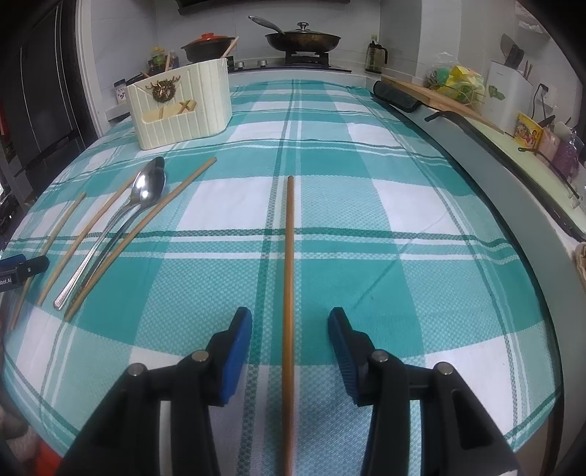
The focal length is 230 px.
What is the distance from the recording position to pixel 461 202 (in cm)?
19.2

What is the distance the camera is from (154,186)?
188 millimetres

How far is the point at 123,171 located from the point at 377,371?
369 mm

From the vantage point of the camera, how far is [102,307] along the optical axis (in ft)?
0.391

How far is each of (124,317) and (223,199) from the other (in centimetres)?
12.8

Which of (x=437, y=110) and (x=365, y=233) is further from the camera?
(x=437, y=110)

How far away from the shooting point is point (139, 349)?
104mm

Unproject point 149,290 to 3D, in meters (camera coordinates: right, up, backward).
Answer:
(-0.095, -0.025, -0.131)

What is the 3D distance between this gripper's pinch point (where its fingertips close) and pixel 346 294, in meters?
0.035

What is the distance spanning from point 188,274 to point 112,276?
7.2 centimetres

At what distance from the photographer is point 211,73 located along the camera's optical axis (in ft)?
0.733

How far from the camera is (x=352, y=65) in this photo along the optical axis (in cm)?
86.2

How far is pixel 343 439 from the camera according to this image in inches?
3.04

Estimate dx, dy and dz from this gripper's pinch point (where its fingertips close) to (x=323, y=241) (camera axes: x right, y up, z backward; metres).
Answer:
(0.023, 0.045, -0.029)

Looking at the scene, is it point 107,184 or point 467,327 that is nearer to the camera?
point 467,327

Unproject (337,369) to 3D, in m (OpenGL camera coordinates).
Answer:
(0.025, -0.059, -0.102)

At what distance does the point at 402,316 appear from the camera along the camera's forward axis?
0.119 meters

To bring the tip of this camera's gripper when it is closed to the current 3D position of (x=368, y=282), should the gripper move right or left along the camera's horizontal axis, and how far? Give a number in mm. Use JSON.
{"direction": "right", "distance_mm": 49}

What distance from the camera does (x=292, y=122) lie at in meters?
0.317

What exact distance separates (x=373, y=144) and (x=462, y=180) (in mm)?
136

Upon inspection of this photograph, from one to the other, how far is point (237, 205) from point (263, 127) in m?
0.192

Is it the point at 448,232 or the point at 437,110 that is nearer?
the point at 448,232

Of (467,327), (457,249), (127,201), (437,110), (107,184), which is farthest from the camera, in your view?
(437,110)

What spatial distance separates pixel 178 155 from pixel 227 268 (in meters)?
0.214

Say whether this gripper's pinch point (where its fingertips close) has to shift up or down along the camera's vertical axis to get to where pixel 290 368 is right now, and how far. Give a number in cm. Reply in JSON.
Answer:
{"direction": "down", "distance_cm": 2.2}

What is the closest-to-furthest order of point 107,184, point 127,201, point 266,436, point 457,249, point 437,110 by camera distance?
1. point 266,436
2. point 457,249
3. point 127,201
4. point 107,184
5. point 437,110

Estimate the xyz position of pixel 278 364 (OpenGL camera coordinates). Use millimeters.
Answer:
(-5, -57, -105)
